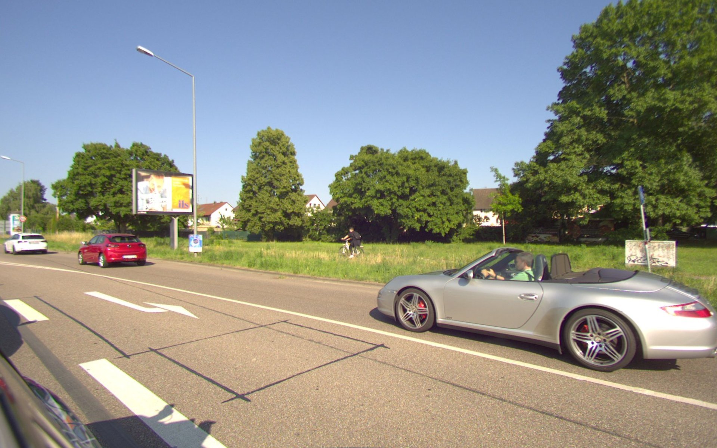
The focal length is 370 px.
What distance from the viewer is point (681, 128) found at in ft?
86.5

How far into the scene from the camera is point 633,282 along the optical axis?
4.21m

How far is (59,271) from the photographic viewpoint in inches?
583

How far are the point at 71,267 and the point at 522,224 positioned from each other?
39.7 meters

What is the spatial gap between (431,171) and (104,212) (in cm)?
4874

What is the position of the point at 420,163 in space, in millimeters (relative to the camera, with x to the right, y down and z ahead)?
(6832, -5818, 37802)

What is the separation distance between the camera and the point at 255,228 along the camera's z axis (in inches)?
1869

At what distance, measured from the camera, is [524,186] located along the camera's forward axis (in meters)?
37.2

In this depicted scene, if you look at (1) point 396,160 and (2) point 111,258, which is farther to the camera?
(1) point 396,160

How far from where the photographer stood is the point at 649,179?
26.4 metres

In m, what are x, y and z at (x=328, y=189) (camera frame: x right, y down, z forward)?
(-2.65, -3.53, 40.79)

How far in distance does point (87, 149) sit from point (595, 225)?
2781 inches

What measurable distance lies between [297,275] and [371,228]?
37938 millimetres

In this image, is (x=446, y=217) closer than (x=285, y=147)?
Yes

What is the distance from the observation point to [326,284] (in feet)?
37.2

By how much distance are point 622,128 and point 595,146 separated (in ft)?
14.5

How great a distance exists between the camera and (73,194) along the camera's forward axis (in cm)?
5206

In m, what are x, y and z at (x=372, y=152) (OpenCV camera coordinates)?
(2.17, -7.82, 42.57)

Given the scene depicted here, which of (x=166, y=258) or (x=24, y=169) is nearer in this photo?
(x=166, y=258)

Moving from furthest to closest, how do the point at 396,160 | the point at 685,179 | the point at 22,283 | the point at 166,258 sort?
the point at 396,160 > the point at 685,179 > the point at 166,258 > the point at 22,283

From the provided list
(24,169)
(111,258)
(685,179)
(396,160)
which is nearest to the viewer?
(111,258)

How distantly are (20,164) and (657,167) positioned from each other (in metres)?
57.0

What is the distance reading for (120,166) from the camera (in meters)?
53.3
